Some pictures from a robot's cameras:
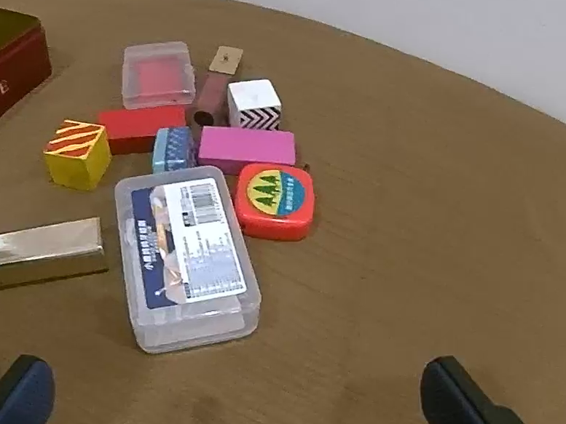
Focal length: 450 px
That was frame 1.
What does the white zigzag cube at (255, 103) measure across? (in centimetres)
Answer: 3.5cm.
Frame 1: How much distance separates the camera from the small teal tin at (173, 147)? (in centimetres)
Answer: 25.7cm.
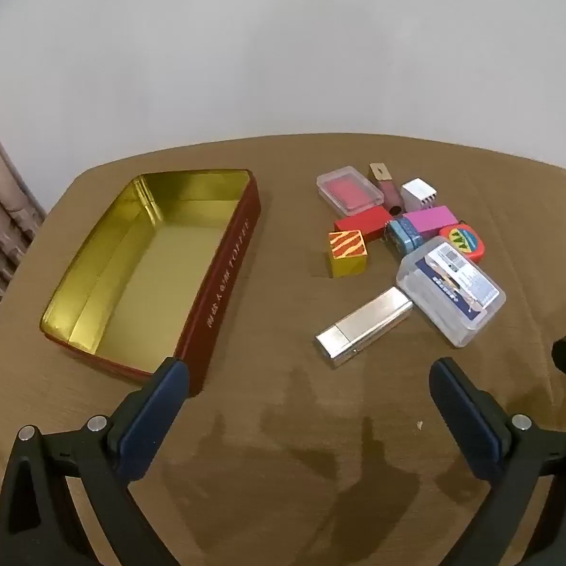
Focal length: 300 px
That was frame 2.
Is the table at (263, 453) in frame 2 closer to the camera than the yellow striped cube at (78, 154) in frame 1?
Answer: Yes.
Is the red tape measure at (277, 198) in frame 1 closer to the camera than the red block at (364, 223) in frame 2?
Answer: Yes.
